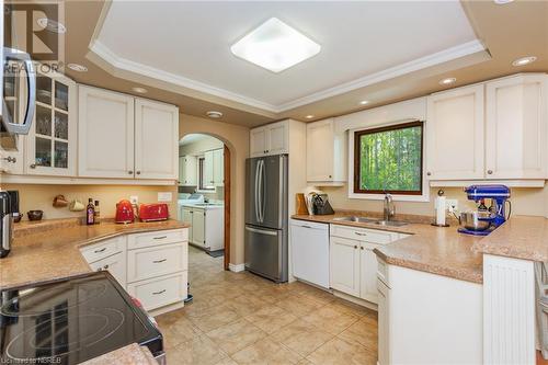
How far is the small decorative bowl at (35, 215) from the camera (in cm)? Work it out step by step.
Edge pixels: (27, 215), (43, 215)
Physical size ≈ 14.0 cm
Apparent size = 43 − 27 = 16 px
Focal length ≈ 260 px
Distance = focal length × physical size / apparent size = 260 × 14.0 / 16 = 227.5 cm
